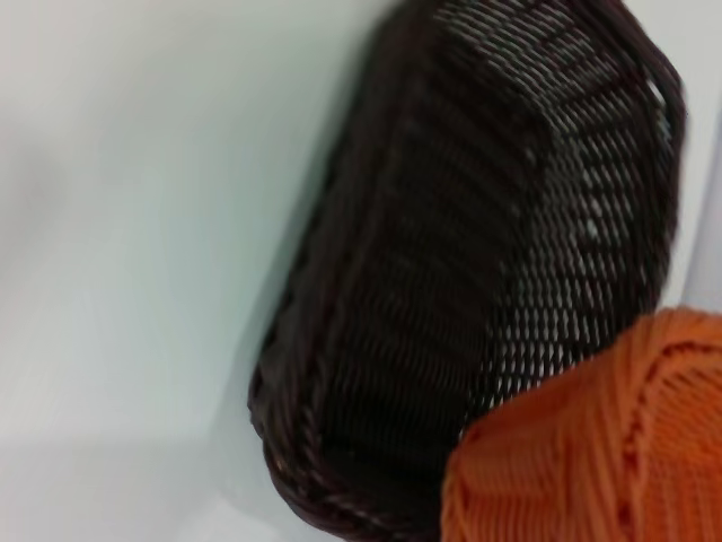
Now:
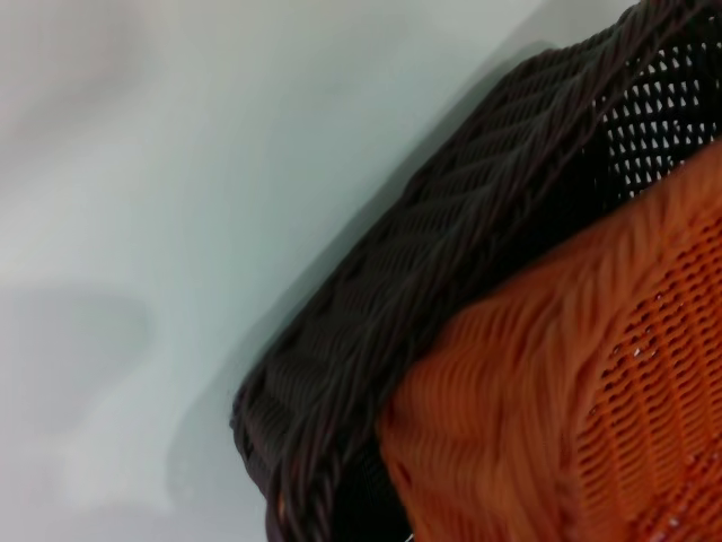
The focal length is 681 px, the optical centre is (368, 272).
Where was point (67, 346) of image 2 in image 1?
[89, 402]
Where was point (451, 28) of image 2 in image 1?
[310, 27]
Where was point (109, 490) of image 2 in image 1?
[171, 503]
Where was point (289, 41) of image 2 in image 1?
[171, 96]
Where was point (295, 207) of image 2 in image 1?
[233, 226]
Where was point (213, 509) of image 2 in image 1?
[266, 492]
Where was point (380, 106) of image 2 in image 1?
[273, 116]
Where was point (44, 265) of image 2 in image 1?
[45, 347]
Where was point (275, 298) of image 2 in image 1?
[248, 305]
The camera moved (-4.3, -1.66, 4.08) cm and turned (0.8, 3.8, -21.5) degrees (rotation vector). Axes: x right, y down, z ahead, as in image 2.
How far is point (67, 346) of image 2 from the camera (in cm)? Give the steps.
In image 1: (89, 402)
Lens distortion: small
With the camera's turn undone = (89, 402) rotated by (-0.8, -3.8, 21.5) degrees = (4, 292)
Shift in x = 4 - 67 = -63 px
Pixels from centre = 4 - 368 = -364 px
Depth = (focal length * move right - pixels from centre * move ahead) / shift = (681 * (-4.3) - (-364) * 4.08) / (-63) = (-2928.3 - (-1485.12)) / (-63) = -1443.18 / (-63) = 22.9 cm
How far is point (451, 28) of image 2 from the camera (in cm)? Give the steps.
In image 1: (310, 27)
Lens distortion: small
With the camera's turn undone = (310, 27) rotated by (-0.8, -3.8, 21.5) degrees = (358, 24)
Shift in x = 358 - 451 = -93 px
Pixels from centre = 358 - 368 = -10 px
Depth = (focal length * move right - pixels from centre * move ahead) / shift = (681 * (-4.3) - (-10) * 4.08) / (-93) = (-2928.3 - (-40.8)) / (-93) = -2887.5 / (-93) = 31.0 cm
